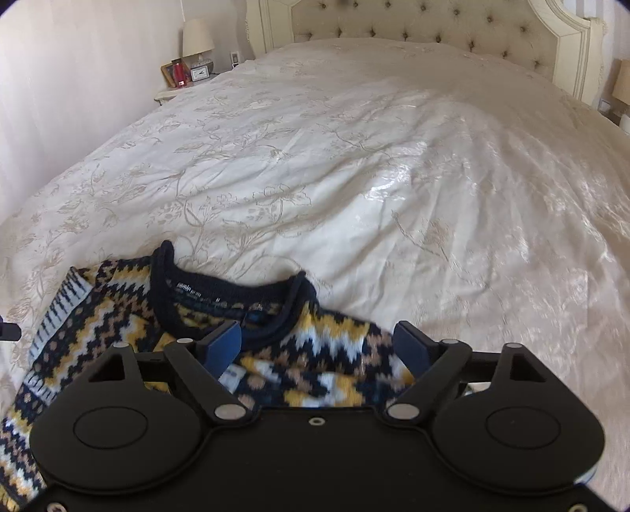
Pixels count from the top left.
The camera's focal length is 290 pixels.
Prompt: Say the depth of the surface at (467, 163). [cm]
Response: It's about 42.0 cm away.

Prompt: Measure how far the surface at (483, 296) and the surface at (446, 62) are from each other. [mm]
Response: About 983 mm.

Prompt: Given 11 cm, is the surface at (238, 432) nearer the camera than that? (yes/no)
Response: Yes.

